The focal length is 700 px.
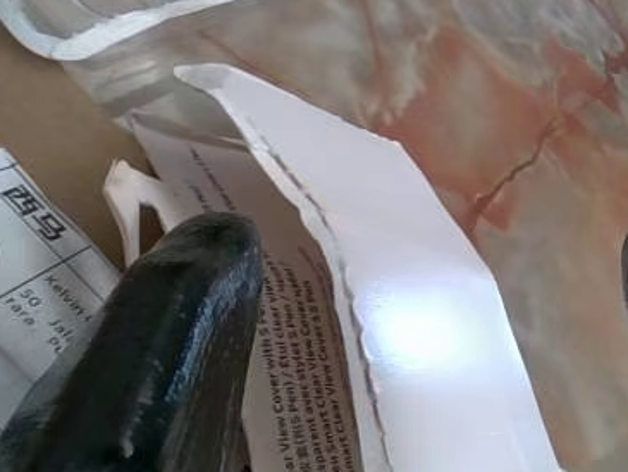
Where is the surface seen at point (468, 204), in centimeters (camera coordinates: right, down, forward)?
(4.7, -0.9, 20.8)

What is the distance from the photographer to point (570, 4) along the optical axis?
0.378 meters

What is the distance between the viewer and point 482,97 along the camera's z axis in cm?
25.1

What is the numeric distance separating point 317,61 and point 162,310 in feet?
0.457

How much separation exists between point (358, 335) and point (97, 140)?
0.064 metres

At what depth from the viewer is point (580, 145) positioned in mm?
281

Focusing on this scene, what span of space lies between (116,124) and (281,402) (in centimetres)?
6.5

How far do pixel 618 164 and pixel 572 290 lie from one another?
0.104 m

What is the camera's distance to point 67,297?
4.30 inches

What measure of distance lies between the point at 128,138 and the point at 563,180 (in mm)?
172

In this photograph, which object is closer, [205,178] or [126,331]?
[126,331]

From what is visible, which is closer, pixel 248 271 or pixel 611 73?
pixel 248 271

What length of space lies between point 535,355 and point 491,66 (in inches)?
5.09

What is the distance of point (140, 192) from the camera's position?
0.123 meters

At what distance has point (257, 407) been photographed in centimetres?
11.1

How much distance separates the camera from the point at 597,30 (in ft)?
1.257

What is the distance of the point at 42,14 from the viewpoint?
0.473ft

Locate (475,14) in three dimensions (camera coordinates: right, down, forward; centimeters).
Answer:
(6.7, -9.2, 29.0)

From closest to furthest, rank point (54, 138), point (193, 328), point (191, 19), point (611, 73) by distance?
point (193, 328), point (54, 138), point (191, 19), point (611, 73)

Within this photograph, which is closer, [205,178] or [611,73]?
[205,178]

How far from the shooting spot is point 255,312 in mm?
108

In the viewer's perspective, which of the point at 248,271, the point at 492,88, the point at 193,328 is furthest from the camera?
the point at 492,88

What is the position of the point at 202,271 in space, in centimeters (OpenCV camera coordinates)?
(-1.4, 0.4, 8.6)
